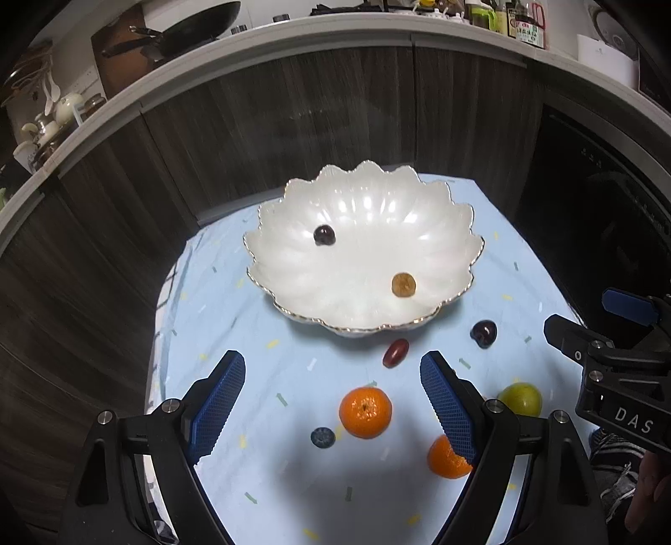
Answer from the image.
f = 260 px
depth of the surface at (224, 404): 8.6 centimeters
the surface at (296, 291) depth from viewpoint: 30.8 centimeters
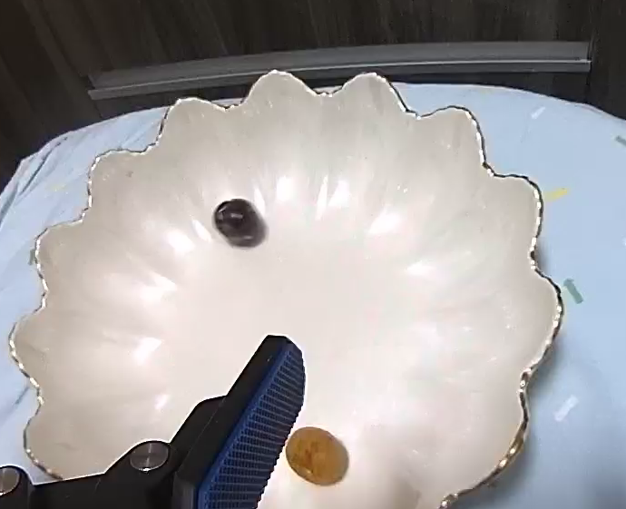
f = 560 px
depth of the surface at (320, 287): 32.7 centimeters
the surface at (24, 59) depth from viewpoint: 62.4 centimeters
